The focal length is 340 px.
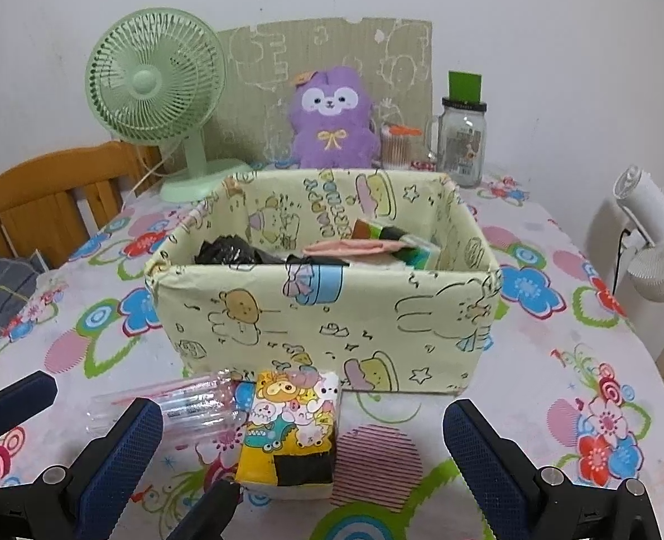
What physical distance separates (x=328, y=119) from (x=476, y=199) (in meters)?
0.253

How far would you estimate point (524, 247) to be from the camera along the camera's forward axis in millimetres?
364

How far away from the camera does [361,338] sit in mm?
180

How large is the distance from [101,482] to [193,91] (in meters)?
0.467

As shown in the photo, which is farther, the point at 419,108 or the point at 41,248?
the point at 41,248

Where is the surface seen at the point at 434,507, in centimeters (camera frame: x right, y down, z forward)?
(5.9, 12.5, 14.7)

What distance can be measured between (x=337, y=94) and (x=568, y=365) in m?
0.491

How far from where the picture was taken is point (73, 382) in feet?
0.714

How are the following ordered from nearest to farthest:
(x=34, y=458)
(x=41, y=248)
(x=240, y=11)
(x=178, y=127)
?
(x=34, y=458) → (x=178, y=127) → (x=240, y=11) → (x=41, y=248)

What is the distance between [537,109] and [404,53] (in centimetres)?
28.4

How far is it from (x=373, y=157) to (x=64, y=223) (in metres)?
0.799

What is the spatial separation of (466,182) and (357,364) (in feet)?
1.366

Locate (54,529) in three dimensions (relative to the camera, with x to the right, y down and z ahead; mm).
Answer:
(-55, 51, 36)

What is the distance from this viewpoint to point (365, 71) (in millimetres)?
549

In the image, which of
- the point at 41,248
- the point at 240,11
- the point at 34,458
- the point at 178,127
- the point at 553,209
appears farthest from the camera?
the point at 41,248

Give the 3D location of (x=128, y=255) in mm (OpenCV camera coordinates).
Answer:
(-259, -24, 386)

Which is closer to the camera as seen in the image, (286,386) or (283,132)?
(286,386)

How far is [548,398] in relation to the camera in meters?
0.197

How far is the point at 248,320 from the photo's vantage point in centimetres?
17.7

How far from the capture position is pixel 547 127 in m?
0.560

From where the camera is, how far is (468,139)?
47.0cm

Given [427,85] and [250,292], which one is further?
[427,85]

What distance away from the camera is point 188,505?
148 mm
